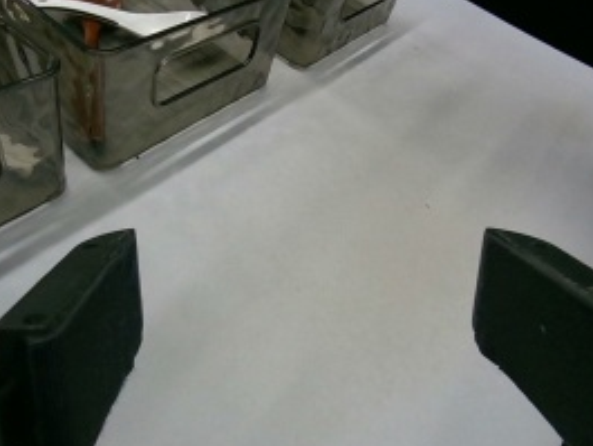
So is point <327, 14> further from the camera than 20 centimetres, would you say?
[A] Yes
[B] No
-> A
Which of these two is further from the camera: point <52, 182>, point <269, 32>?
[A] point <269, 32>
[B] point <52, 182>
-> A
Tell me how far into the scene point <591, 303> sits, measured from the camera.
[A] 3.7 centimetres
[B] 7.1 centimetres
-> B
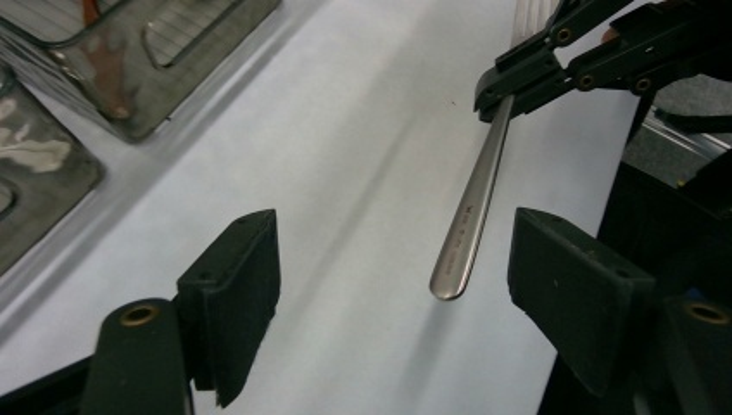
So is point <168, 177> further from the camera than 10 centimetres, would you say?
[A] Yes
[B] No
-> A
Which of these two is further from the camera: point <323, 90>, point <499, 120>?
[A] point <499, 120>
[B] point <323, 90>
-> B
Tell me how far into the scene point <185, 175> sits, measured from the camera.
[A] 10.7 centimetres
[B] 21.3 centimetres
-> B
